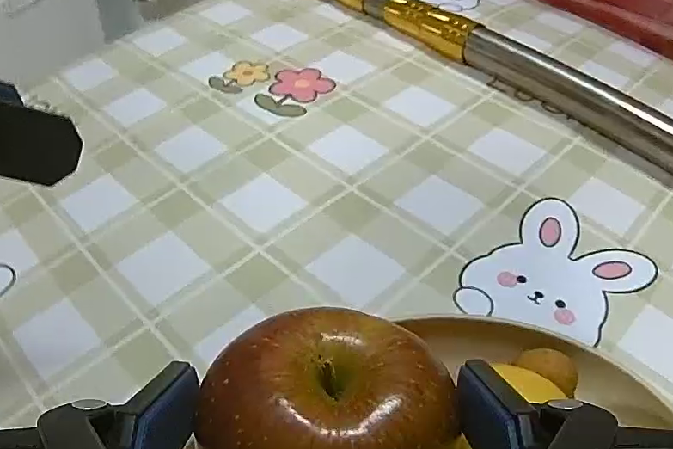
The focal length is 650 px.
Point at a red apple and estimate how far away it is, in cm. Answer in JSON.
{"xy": [326, 416], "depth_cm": 11.5}
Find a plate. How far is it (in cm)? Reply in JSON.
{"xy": [455, 338], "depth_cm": 23.5}
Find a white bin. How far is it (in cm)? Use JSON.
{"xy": [21, 24], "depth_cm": 103.3}
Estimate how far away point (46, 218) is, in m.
0.323
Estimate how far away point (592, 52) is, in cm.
44.0
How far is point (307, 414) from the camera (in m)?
0.115
